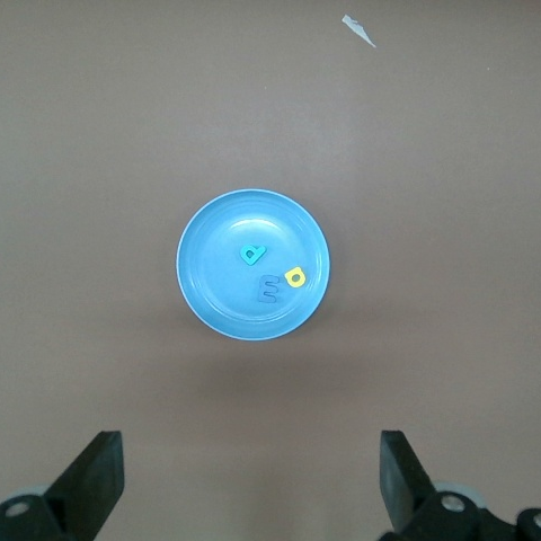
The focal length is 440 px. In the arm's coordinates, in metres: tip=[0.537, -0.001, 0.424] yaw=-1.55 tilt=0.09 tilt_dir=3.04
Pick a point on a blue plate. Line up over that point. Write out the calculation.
Blue plate: pixel (253, 256)
Spot straight below the gripper: (276, 267)
Offset right in the image ≈ -0.031 m
Offset up in the image ≈ 0.015 m
Image right, in the arm's axes = (cos(yaw), sin(yaw)) = (cos(-1.55), sin(-1.55)) = (0.021, -1.000)
Image up, in the arm's axes = (-sin(yaw), cos(yaw)) = (1.000, 0.021)
Move = offset right × image right + offset up × image up = -0.031 × (0.021, -1.000) + 0.015 × (1.000, 0.021) = (0.014, 0.031) m
Goal = tip + move = (0.537, -0.001) + (0.014, 0.031) = (0.551, 0.030) m
Length of the move = √(0.014² + 0.031²) = 0.034 m
Already lined up (within 0.02 m)? 0.034 ≥ 0.02, so no
